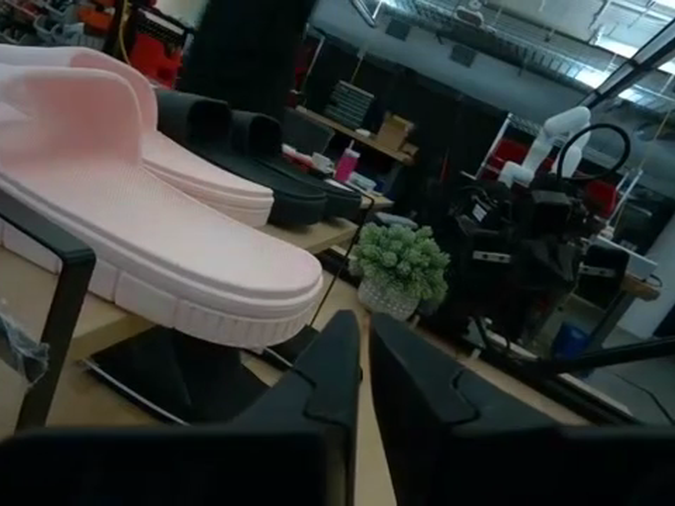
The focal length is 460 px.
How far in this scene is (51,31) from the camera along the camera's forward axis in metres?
2.928

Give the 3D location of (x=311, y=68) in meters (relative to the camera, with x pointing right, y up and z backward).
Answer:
(-0.267, 1.866, -4.595)

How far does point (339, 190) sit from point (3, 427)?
0.320 meters

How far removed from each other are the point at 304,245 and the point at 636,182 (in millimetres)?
4801

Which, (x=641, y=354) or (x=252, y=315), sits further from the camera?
(x=641, y=354)

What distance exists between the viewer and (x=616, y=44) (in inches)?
154.71

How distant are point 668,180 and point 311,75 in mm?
3475

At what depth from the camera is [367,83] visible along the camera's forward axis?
450.3 centimetres

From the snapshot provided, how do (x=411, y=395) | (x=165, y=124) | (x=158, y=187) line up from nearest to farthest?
(x=411, y=395)
(x=158, y=187)
(x=165, y=124)

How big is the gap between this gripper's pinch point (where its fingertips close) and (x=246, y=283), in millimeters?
81

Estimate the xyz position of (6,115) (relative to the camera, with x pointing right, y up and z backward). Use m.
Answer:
(-0.131, 0.054, -0.174)

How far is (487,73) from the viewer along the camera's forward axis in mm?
4377

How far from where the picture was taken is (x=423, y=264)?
2.304 feet

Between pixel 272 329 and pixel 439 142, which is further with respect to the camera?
pixel 439 142

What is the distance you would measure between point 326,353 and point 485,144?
464.4 centimetres

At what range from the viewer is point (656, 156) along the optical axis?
418.0 cm

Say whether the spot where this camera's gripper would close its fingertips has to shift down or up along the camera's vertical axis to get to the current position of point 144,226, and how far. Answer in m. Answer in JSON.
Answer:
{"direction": "up", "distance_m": 0.031}

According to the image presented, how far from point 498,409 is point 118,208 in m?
0.180

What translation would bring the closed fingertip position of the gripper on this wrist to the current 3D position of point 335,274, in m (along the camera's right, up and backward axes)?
(-0.011, -0.018, -0.679)

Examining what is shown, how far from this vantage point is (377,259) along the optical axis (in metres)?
0.703

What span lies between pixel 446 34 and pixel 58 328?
15.976 ft

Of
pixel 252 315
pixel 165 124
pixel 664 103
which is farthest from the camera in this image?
pixel 664 103

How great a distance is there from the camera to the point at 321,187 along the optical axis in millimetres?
438

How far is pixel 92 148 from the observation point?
0.754ft

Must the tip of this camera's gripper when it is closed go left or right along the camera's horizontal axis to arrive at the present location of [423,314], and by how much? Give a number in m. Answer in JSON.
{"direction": "right", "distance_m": 0.138}

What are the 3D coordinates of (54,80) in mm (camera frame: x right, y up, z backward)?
(-123, 75, -192)
